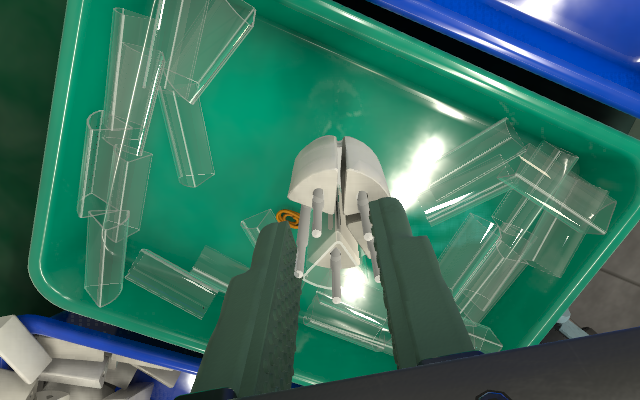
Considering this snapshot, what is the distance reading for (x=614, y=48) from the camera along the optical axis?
0.23 meters

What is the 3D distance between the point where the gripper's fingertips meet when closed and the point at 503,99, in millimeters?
110

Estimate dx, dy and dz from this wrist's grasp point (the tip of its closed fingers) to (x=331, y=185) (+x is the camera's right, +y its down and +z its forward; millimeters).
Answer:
(-1, -17, 5)

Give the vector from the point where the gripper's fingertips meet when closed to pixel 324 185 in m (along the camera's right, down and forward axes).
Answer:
(-0.003, -0.017, 0.005)

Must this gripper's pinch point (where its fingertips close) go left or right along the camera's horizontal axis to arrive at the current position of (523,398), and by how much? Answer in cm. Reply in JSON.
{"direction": "right", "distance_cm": 2.0}

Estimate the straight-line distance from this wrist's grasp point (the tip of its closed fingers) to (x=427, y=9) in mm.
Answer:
107

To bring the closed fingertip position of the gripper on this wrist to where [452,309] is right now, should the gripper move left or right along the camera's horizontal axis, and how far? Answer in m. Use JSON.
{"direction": "right", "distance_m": 0.022}

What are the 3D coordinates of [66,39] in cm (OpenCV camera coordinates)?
(-11.2, -7.1, 19.4)

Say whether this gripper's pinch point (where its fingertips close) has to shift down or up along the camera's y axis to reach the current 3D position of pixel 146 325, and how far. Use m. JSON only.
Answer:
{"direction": "down", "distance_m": 0.063}

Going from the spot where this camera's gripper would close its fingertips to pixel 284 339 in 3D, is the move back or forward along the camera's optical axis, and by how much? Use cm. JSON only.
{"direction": "back", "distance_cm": 4.2}

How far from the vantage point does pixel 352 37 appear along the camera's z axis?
0.643 feet

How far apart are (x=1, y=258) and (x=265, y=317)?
0.29 m

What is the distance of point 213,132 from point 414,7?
5.03 inches

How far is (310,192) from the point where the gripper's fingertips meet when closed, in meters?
0.02

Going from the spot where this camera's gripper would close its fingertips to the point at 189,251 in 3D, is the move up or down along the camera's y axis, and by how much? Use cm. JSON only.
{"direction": "down", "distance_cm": 2.1}

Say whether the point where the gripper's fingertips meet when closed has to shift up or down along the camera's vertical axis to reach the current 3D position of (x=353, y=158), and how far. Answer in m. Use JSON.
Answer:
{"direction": "up", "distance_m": 0.028}

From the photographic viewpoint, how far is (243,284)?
4.65 inches

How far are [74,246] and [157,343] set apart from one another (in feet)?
0.28

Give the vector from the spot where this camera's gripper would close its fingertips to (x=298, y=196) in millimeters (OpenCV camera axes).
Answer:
(-13, -13, 7)

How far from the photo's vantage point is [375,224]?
13.0cm
